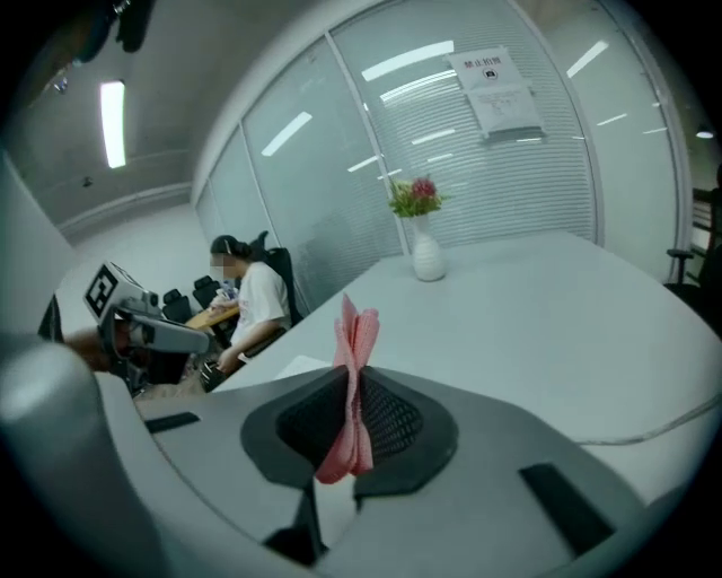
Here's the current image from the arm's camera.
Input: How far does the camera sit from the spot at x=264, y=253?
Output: 102.4 centimetres
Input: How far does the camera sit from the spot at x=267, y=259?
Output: 103.9 centimetres
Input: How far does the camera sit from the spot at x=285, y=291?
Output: 98.7 centimetres
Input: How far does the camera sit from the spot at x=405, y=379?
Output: 8.6 centimetres
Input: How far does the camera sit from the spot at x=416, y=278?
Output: 58.4 centimetres
